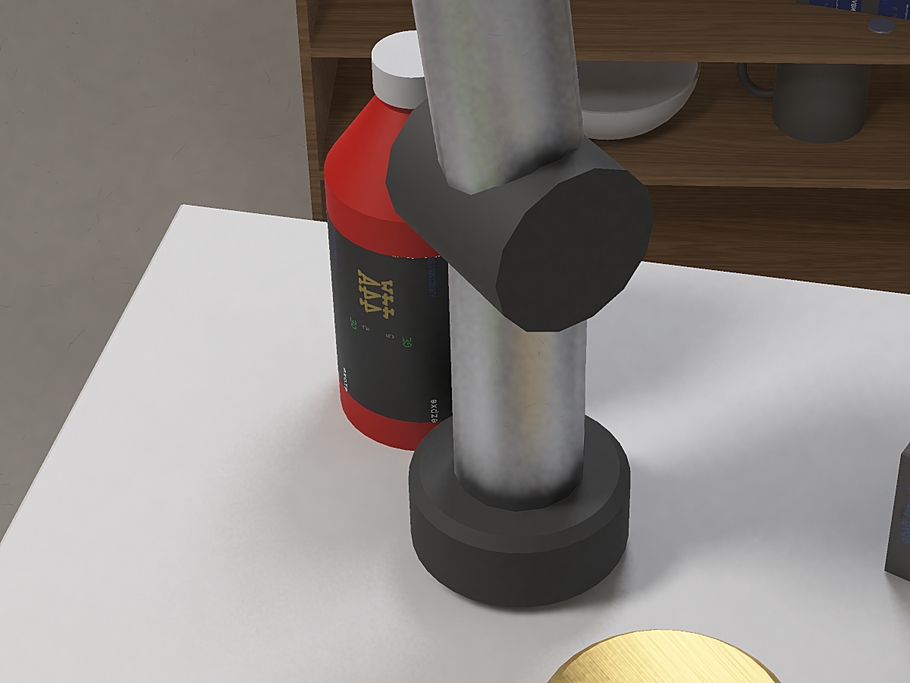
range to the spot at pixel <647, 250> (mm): 2216
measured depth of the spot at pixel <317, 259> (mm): 962
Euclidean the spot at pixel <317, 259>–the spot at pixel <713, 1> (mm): 1164
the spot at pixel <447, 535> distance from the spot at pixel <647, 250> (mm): 1445
